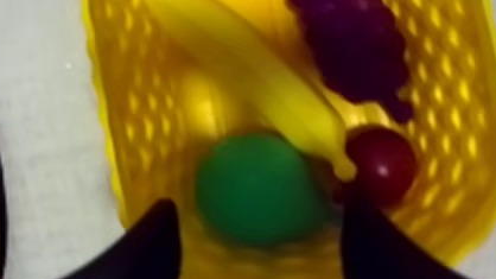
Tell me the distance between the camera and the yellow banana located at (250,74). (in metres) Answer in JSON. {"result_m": 0.249}
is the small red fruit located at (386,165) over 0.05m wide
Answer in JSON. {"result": false}
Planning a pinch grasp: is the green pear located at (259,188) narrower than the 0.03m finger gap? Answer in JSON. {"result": false}
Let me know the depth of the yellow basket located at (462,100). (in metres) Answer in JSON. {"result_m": 0.235}
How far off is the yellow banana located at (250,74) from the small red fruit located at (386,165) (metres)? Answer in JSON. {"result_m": 0.089}
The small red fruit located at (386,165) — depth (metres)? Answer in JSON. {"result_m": 0.247}
